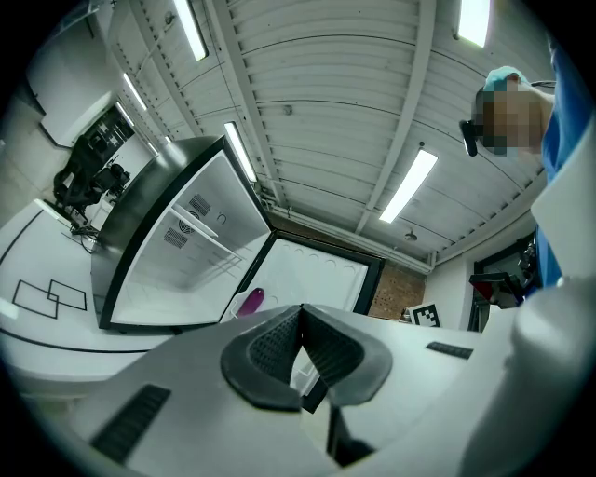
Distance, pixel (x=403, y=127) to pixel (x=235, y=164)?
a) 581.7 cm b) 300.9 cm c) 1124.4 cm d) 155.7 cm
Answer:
d)
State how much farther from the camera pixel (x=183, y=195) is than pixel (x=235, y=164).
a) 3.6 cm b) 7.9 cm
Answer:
b)
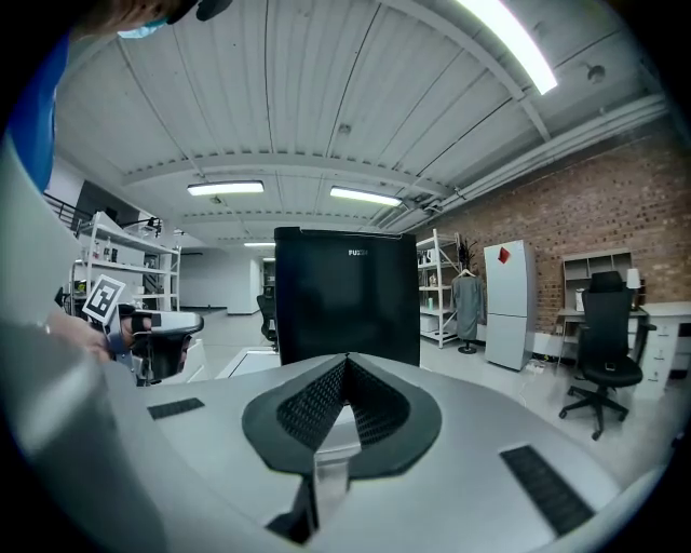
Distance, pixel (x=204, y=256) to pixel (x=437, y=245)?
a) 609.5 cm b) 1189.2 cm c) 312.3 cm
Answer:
a)
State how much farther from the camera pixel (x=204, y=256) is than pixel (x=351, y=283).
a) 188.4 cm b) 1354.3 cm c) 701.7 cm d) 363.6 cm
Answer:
d)
